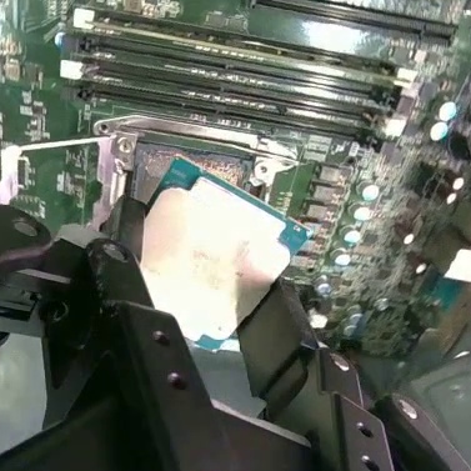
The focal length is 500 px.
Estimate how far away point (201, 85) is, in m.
0.23
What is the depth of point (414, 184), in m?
0.26
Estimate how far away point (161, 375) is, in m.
0.08
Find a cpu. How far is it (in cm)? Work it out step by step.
Location: (210, 257)
Endpoints: (144, 220), (264, 294)
Size in pixels = √((264 - 144)² + (294 - 220)²) = 141 px
Actual size ≈ 4.3 cm
Depth = focal length · actual size / size in pixels = 500 · 4.3 / 141 = 15.2 cm
